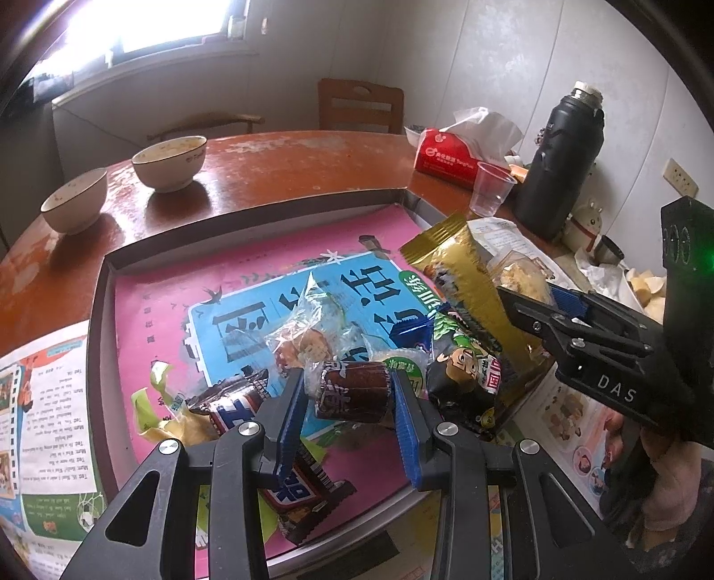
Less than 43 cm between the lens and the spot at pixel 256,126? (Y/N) N.
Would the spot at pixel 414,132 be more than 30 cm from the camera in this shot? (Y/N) Y.
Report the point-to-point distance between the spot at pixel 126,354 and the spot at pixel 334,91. 116.4 cm.
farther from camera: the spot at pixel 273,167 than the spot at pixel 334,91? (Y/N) N.
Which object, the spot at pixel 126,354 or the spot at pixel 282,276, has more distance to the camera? The spot at pixel 282,276.
